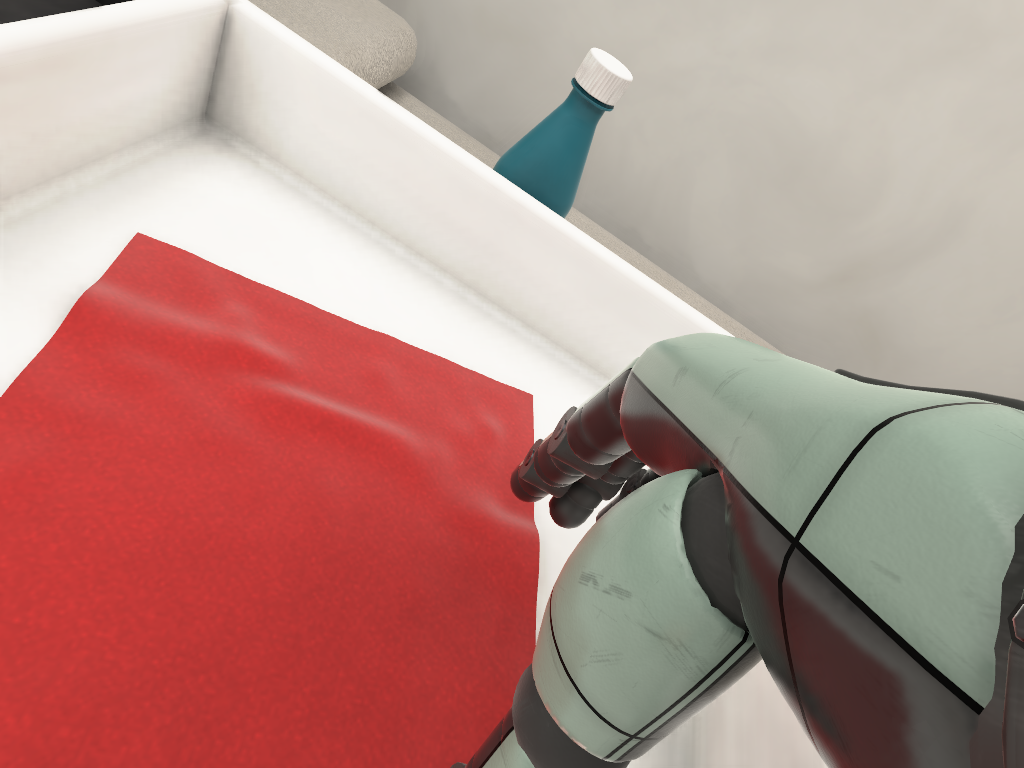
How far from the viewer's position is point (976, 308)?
159.1cm

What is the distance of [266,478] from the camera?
0.753 feet

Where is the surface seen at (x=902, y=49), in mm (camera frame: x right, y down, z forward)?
(816, -699, 1315)

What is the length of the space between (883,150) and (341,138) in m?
1.505

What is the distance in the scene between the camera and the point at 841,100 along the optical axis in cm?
139.7

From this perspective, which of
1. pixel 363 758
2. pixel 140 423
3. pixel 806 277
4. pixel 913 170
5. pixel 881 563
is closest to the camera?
pixel 881 563

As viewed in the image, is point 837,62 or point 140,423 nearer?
point 140,423

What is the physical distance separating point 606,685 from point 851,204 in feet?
5.602

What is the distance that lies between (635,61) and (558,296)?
52.37 inches

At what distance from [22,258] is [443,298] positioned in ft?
0.607

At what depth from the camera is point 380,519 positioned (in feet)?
0.798

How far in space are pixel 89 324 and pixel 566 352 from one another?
0.234 meters

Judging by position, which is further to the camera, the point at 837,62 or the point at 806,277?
the point at 806,277

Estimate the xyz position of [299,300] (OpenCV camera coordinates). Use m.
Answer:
(-0.099, -0.039, 0.292)

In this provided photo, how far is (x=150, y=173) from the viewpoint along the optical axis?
0.974ft

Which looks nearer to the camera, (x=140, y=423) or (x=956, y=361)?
(x=140, y=423)

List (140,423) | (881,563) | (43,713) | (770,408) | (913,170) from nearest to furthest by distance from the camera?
(881,563) < (770,408) < (43,713) < (140,423) < (913,170)

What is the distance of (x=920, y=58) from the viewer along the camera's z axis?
4.319ft

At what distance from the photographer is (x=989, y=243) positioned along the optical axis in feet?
4.902

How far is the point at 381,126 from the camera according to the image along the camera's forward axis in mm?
317

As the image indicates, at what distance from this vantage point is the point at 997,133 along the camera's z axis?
1.360m

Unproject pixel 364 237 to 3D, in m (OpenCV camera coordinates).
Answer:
(-0.082, -0.081, 0.349)

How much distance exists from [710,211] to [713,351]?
5.353ft
